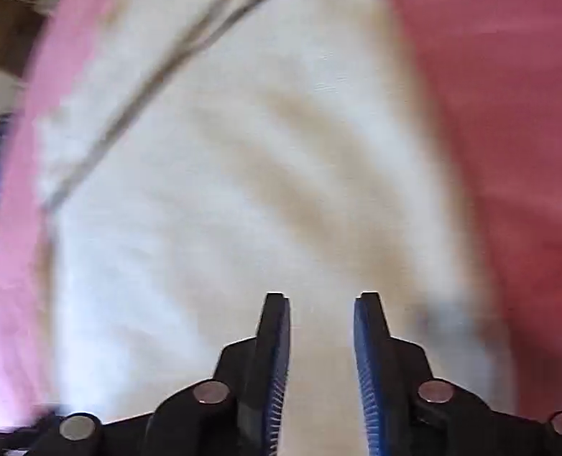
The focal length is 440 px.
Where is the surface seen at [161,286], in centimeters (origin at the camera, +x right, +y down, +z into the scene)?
(-8.2, 4.1, 29.4)

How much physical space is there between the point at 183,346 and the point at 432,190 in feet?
0.57

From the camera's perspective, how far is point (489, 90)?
17.2 centimetres

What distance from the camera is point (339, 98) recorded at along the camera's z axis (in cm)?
22.5

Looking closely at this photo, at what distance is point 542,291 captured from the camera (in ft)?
0.46

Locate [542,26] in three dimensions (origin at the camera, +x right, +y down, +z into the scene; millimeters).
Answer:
(116, -89, 158)

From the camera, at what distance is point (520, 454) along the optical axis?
6.5cm

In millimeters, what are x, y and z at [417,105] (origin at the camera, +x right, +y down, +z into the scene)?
(64, -57, 195)

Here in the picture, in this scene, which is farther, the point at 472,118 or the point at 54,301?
the point at 54,301

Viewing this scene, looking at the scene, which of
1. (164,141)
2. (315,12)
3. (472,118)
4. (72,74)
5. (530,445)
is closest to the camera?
(530,445)

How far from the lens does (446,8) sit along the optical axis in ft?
0.64

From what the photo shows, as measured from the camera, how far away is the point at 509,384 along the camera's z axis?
0.14m

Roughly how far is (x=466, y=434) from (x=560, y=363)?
0.09 m

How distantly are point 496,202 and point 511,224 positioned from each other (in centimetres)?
1.1

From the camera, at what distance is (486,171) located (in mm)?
167

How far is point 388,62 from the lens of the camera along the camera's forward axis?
0.21 meters

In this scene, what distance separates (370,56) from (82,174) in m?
0.34

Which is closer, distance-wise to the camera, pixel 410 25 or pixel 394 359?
pixel 394 359

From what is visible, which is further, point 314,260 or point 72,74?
point 72,74

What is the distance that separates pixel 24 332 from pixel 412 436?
563 mm

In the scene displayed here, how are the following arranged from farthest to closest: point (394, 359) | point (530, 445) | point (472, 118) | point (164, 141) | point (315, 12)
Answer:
point (164, 141) > point (315, 12) > point (472, 118) > point (394, 359) > point (530, 445)

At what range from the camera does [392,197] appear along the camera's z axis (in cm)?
19.2

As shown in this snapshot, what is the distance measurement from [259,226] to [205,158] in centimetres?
7.6
